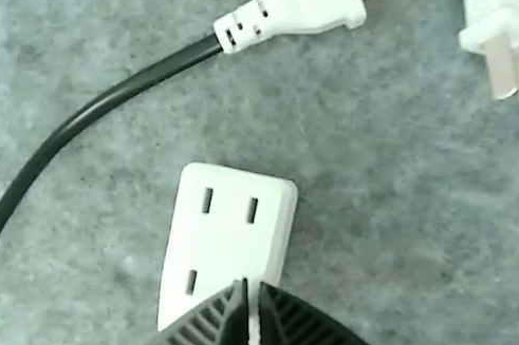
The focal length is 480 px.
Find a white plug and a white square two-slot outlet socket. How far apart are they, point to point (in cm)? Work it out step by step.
White plug: pixel (505, 30), depth: about 11.8 cm
White square two-slot outlet socket: pixel (233, 214), depth: about 12.2 cm
Offset across the image: about 8.2 cm
Depth offset = 12.2 - 11.8 = 0.4 cm
Straight-line distance = sqrt(offset across the image^2 + depth offset^2) = sqrt(8.2^2 + 0.4^2) = 8.2 cm
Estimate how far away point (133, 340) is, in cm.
14.8
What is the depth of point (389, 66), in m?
0.135
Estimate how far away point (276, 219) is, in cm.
12.1
